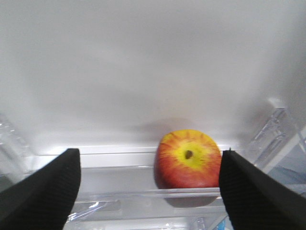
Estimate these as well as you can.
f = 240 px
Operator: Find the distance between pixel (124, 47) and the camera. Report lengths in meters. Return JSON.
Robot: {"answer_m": 0.188}
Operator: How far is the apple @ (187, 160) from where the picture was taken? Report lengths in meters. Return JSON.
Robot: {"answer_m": 0.220}
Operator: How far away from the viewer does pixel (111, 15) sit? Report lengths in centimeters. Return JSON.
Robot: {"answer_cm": 16.9}
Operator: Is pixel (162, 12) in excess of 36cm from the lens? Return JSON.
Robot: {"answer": false}
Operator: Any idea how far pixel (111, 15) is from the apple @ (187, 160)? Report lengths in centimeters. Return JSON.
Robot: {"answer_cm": 14.0}
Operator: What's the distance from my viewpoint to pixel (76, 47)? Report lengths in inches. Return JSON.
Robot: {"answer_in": 7.3}
